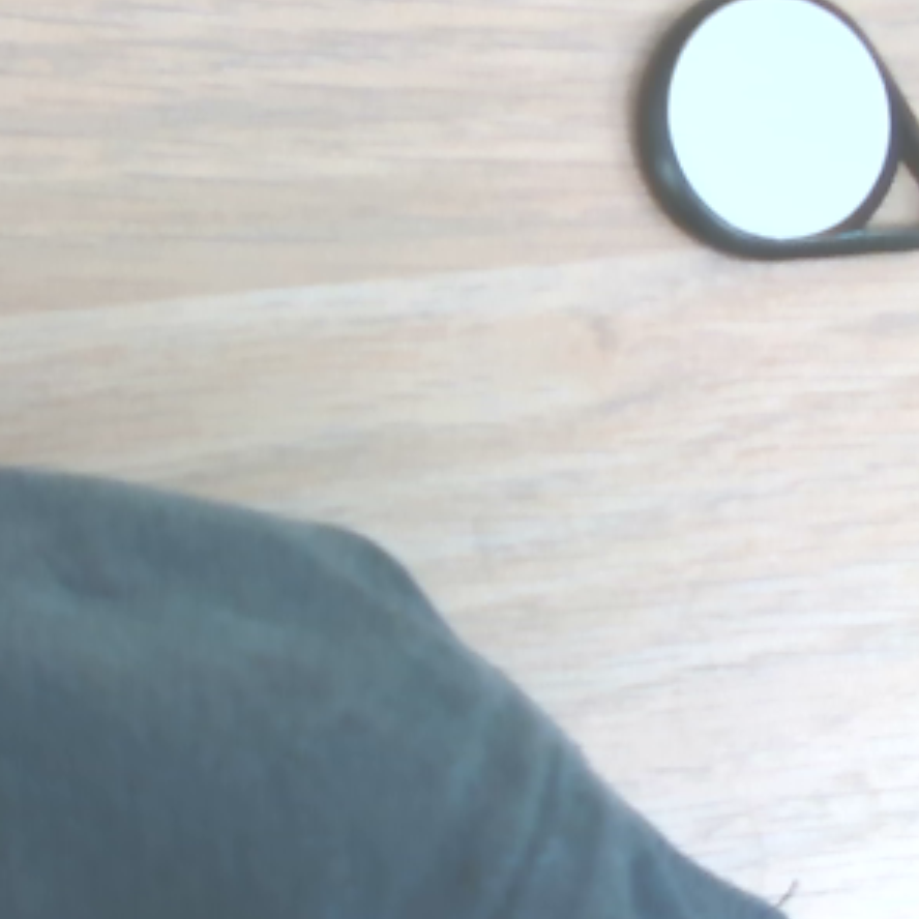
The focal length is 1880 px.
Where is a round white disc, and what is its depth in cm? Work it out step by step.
Location: (774, 85)
Endpoints: (669, 116), (889, 116)
Apparent size = 889 − 669 = 220 px
Physical size ≈ 2.9 cm
Depth = focal length × physical size / apparent size = 1880 × 2.9 / 220 = 24.8 cm
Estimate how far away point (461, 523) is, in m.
0.226
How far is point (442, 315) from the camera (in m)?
0.227
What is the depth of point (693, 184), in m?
0.230
